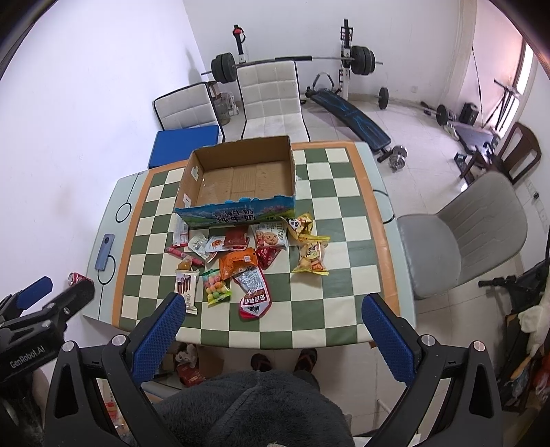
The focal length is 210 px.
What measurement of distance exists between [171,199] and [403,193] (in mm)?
1544

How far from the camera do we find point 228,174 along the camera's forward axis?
697mm

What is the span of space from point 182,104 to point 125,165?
1.768 ft

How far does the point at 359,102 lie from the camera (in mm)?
2022

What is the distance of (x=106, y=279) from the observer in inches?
22.88

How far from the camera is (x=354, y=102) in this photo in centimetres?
202.5

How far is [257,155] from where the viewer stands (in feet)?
2.20

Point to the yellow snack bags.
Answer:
(309, 251)

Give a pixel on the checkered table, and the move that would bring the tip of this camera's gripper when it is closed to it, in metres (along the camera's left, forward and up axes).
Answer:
[344,206], offset (-0.204, 0.459, 0.114)

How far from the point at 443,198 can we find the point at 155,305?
2.01m

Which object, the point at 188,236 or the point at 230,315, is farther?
the point at 188,236

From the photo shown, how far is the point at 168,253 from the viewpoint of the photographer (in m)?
0.59

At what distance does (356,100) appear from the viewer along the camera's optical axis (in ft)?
6.71

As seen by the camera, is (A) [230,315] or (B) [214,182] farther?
(B) [214,182]

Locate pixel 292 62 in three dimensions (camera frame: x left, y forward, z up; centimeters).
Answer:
(-11.8, 99.2, 106.4)

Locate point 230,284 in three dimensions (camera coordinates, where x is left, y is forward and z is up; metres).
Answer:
(0.111, 0.528, -0.133)

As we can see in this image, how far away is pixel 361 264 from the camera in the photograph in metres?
0.50

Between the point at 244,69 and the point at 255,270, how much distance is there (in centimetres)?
124.5

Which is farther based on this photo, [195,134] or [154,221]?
[195,134]
